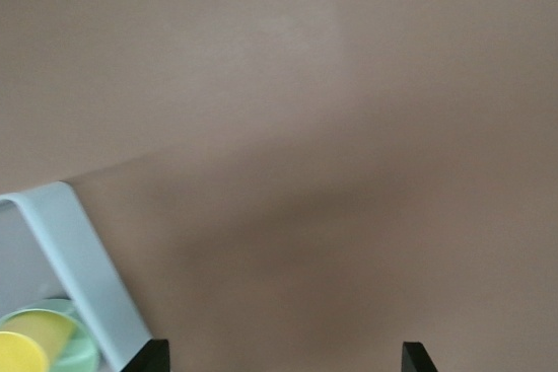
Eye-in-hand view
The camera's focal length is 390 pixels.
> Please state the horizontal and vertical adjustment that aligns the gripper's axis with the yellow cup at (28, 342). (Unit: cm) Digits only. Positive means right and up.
[-29.0, -11.0]
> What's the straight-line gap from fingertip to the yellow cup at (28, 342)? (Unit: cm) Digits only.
39.1
